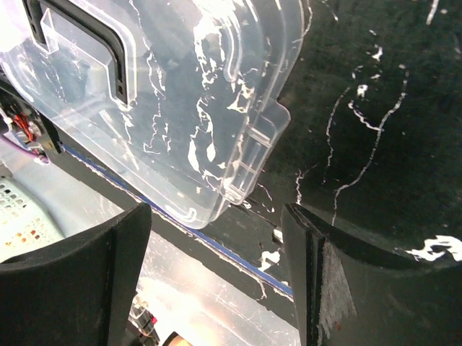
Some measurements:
the black handle at (71, 12) vs the lid at (166, 86) gripper proximity = lid
